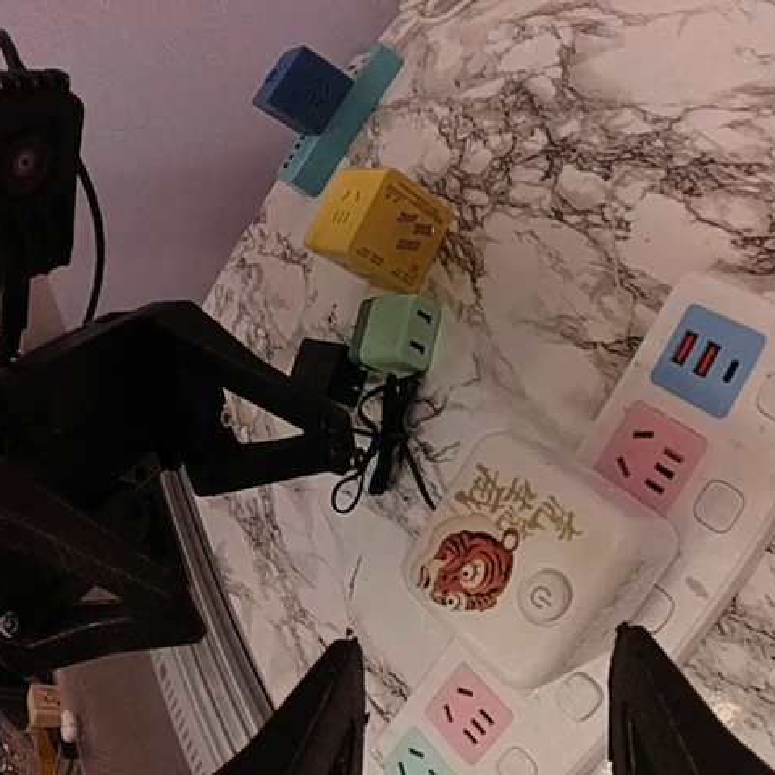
The Euclidean distance from the gripper fingertips to the power strip near [714, 428] is 123 mm.
To grasp the white tiger-printed cube plug near [535, 556], the jaws have to slide right.
In the gripper's forward direction, the gap from the tips to the white tiger-printed cube plug near [535, 556] measures 43 mm.
